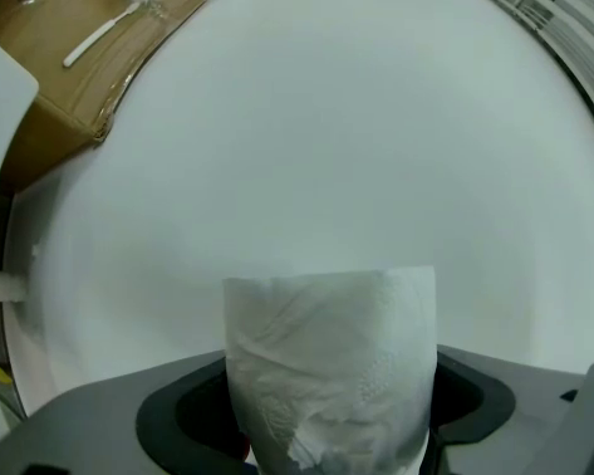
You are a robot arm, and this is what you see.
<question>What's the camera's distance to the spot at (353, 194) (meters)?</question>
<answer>Approximately 0.148 m.</answer>
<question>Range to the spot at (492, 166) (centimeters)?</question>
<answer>About 14.1 cm.</answer>
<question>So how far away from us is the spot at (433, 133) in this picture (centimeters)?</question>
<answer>I'd say 15.4 cm.</answer>
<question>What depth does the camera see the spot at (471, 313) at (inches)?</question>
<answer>I'd estimate 4.6 in.</answer>
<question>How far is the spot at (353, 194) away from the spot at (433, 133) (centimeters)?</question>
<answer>~11.9 cm</answer>
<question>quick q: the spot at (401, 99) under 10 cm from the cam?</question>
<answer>no</answer>
